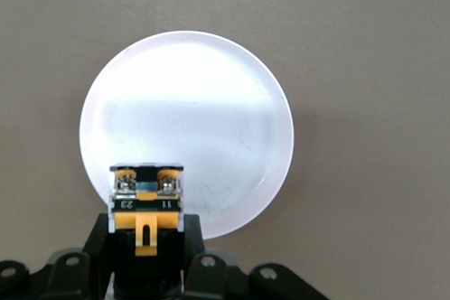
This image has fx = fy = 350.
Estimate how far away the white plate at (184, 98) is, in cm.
30.2
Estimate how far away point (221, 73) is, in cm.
29.9
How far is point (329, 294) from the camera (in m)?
0.324
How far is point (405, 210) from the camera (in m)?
0.308
